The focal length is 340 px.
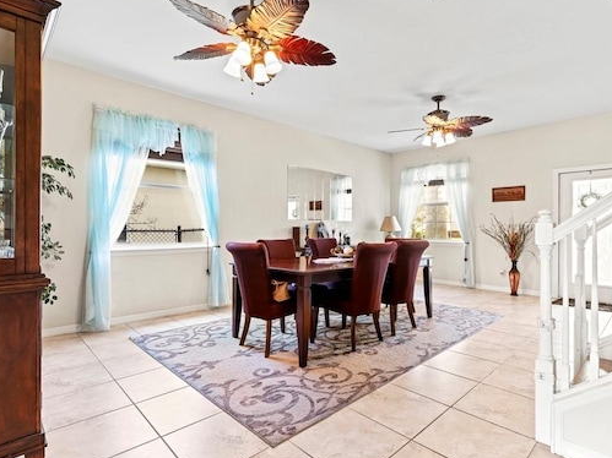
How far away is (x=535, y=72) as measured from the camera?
3469 mm

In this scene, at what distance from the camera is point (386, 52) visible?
10.3 ft

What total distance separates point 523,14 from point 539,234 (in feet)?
6.25

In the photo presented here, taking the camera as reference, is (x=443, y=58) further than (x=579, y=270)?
Yes

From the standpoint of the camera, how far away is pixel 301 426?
1820mm

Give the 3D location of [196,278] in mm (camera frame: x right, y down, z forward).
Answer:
(-1418, 651, 4492)

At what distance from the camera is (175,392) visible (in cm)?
226

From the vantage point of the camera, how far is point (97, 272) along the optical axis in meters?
3.61

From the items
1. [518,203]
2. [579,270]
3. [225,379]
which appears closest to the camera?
[579,270]

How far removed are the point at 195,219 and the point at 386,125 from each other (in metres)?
3.24

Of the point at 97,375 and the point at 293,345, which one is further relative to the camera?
the point at 293,345

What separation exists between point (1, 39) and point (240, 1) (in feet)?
5.11

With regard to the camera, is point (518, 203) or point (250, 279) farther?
point (518, 203)

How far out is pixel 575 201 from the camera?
4.97 metres

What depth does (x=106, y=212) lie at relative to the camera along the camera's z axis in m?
3.71

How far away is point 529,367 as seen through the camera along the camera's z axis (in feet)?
8.31

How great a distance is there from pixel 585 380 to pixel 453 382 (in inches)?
32.0

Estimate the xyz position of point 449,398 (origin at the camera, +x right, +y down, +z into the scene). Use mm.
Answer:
(919, 1084, 2117)

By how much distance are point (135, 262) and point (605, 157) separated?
6395 millimetres

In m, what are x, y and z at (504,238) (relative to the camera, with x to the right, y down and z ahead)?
(3.34, 0.16, 5.56)

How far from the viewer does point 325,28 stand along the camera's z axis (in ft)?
9.13

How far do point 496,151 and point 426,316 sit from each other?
11.4 feet

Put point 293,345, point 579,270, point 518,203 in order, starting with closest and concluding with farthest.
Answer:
point 579,270 → point 293,345 → point 518,203
